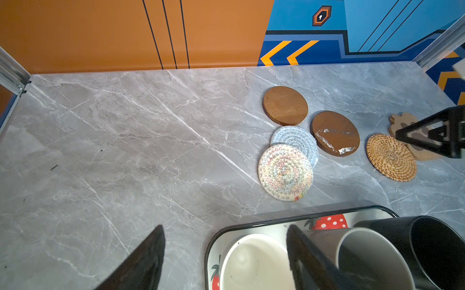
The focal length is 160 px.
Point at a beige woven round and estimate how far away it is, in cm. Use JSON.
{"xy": [391, 158], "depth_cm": 36.0}
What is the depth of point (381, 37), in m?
0.485
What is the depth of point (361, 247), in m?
0.212
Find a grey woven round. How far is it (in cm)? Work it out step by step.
Location: (293, 136)
Endpoints: (275, 131), (318, 154)
Apparent size = √((318 − 275)² + (154 − 131)²) = 49 px
Physical size ≈ 10.3 cm
Distance = focal length × physical size / apparent size = 160 × 10.3 / 49 = 33.6 cm
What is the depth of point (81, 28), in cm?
34.6
